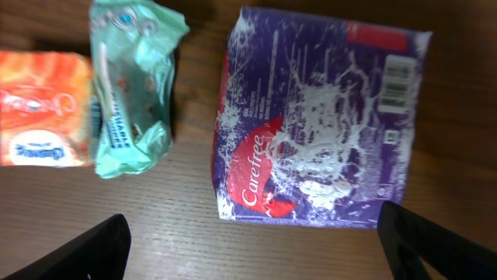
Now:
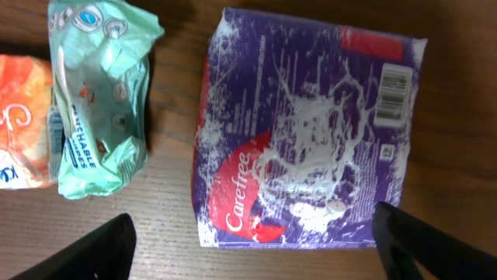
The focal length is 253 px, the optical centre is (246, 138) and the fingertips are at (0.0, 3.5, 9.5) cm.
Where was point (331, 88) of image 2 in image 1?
[337, 77]
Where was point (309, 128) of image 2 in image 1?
[317, 113]
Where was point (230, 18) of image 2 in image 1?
[247, 16]
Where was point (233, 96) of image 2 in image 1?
[249, 84]
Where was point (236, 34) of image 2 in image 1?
[252, 30]
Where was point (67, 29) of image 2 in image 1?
[109, 29]
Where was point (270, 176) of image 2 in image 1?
[282, 156]
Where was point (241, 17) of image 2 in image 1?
[256, 15]
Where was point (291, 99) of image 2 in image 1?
[301, 88]
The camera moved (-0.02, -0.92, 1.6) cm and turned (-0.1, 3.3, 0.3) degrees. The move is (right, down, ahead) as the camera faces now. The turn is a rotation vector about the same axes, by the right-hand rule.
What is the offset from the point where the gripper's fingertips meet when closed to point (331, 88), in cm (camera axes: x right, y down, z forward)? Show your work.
Match in image 1: (337, 77)
Lens distortion: small
With the camera's turn undone = (337, 77) rotated by (0.1, -3.3, -0.3) degrees = (321, 77)
Shift in y = 77 - 88 = -11 px
Pixels from centre = 77 - 138 = -61 px
Depth = (focal length * move down - pixels from centre * move ahead) / shift = (253 * (-0.92) - (-61) * 1.6) / (-11) = (-232.76 - (-97.6)) / (-11) = -135.16 / (-11) = 12.3 cm
Right of the camera = (x - centre x) * depth / focal length = (331 - 246) * 12.3 / 253 = 4.1 cm
Down from the camera = (y - centre y) * depth / focal length = (88 - 138) * 12.3 / 253 = -2.4 cm
Offset = (right, down, depth) - fingertips = (4.1, -2.4, 12.3) - (0.0, 3.5, 9.5) = (4.1, -5.9, 2.8) cm
Between the fingers? no
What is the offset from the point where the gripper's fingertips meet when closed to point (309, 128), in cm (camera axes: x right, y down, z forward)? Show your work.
Match in image 1: (317, 113)
Lens distortion: small
With the camera's turn undone = (317, 113) rotated by (0.1, -3.3, -0.3) degrees = (301, 113)
Shift in y = 113 - 128 = -15 px
Pixels from centre = 113 - 138 = -25 px
Depth = (focal length * move down - pixels from centre * move ahead) / shift = (253 * (-0.92) - (-25) * 1.6) / (-15) = (-232.76 - (-40)) / (-15) = -192.76 / (-15) = 12.9 cm
Right of the camera = (x - centre x) * depth / focal length = (309 - 246) * 12.9 / 253 = 3.2 cm
Down from the camera = (y - centre y) * depth / focal length = (128 - 138) * 12.9 / 253 = -0.5 cm
Offset = (right, down, depth) - fingertips = (3.2, -0.5, 12.9) - (0.0, 3.5, 9.5) = (3.2, -4.0, 3.4) cm
Between the fingers? no
